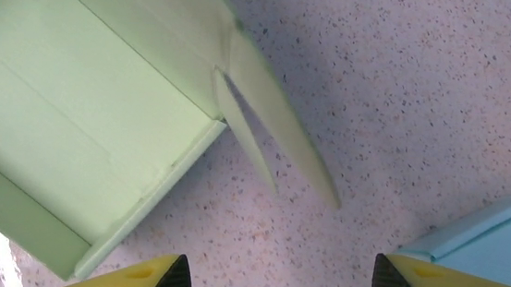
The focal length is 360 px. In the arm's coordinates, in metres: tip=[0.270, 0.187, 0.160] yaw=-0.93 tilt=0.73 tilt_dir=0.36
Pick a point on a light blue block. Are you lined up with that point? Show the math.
Light blue block: pixel (508, 243)
Spot straight below the gripper: (227, 245)
Error right in the image ≈ 0.180 m
Error up in the image ≈ -0.002 m
Image right, in the arm's axes = (cos(yaw), sin(yaw)) = (cos(-0.93), sin(-0.93)) = (0.598, -0.802)
Image up, in the arm's axes = (-sin(yaw), cos(yaw)) = (0.802, 0.598)
Move = error right × image right + error up × image up = 0.180 × (0.598, -0.802) + (-0.002) × (0.802, 0.598) = (0.106, -0.146) m
Goal = tip + move = (0.270, 0.187) + (0.106, -0.146) = (0.376, 0.041) m
Length of the move = √(0.106² + (-0.146)²) = 0.180 m
Lined up (within 0.02 m)? 0.180 ≥ 0.02, so no
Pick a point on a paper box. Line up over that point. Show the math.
Paper box: pixel (114, 55)
Spot straight below the gripper: (227, 245)
Error right in the image ≈ -0.078 m
Error up in the image ≈ 0.121 m
Image right, in the arm's axes = (cos(yaw), sin(yaw)) = (cos(-0.93), sin(-0.93)) = (0.598, -0.802)
Image up, in the arm's axes = (-sin(yaw), cos(yaw)) = (0.802, 0.598)
Move = error right × image right + error up × image up = -0.078 × (0.598, -0.802) + 0.121 × (0.802, 0.598) = (0.050, 0.135) m
Goal = tip + move = (0.270, 0.187) + (0.050, 0.135) = (0.320, 0.322) m
Length of the move = √(0.050² + 0.135²) = 0.144 m
Already lined up (within 0.02 m)? 0.144 ≥ 0.02, so no
